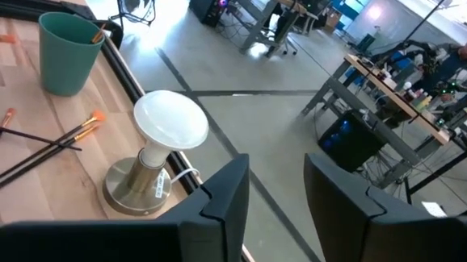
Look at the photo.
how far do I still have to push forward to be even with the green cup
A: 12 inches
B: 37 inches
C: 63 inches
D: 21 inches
A
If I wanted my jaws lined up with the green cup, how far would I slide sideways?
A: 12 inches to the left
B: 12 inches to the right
A
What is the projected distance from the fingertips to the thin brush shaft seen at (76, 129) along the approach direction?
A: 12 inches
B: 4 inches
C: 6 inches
A
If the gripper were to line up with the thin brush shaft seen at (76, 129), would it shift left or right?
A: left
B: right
A
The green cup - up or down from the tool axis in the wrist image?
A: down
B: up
B
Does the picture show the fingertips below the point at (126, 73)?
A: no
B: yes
B
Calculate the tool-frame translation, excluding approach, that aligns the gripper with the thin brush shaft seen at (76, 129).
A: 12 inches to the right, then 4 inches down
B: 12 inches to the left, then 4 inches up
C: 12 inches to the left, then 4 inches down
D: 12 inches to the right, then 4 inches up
C
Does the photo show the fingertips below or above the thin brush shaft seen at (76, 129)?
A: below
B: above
A
